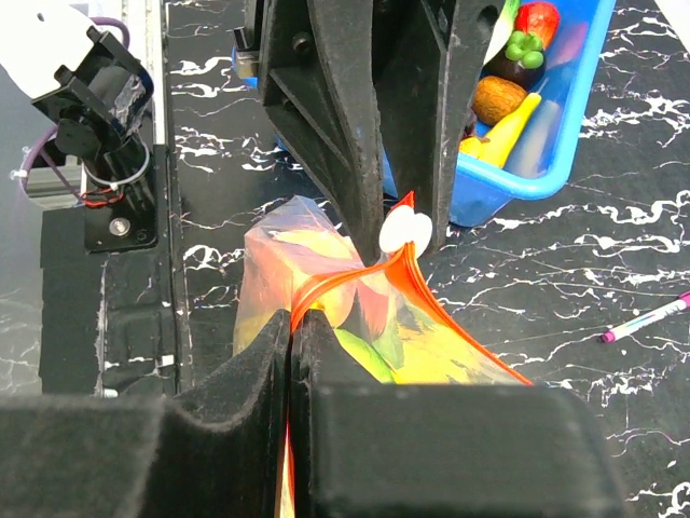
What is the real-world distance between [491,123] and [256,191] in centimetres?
28.1

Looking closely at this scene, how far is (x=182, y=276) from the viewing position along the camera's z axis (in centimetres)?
44.7

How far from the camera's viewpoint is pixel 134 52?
0.563 meters

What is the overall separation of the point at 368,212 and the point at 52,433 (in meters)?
0.134

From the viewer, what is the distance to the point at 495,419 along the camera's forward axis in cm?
3.3

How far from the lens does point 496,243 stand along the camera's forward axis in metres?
0.503

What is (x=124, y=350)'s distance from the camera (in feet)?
1.346

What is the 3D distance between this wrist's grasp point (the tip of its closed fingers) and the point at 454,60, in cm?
9.6

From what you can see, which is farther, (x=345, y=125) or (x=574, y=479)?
(x=345, y=125)

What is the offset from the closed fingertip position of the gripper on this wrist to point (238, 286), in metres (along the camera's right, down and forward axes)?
(-0.087, 0.008, 0.299)

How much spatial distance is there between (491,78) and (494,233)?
18.3 cm

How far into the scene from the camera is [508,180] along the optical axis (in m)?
0.379

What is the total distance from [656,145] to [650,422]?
341mm

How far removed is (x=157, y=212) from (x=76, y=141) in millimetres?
106

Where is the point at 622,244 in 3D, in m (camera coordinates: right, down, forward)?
(0.301, -0.016, 0.521)

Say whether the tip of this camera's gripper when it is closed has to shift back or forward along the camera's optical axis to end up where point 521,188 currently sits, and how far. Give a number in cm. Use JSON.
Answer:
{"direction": "forward", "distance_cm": 23.1}

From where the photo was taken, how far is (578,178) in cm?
55.3

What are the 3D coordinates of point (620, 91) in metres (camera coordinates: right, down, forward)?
(0.356, -0.217, 0.623)

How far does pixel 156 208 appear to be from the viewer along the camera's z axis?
468 mm

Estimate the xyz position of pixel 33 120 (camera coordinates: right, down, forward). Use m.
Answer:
(-0.348, -0.155, 0.502)

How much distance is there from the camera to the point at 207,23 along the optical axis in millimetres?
592

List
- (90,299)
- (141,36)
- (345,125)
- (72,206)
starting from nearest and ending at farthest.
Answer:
(345,125) < (90,299) < (72,206) < (141,36)

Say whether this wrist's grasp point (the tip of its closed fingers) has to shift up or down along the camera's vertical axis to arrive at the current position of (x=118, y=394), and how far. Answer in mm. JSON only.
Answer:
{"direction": "down", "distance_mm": 99}

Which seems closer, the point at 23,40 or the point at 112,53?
the point at 23,40

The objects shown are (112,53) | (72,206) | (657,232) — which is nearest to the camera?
(112,53)

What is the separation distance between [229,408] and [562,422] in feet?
0.174

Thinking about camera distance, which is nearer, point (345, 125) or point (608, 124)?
point (345, 125)
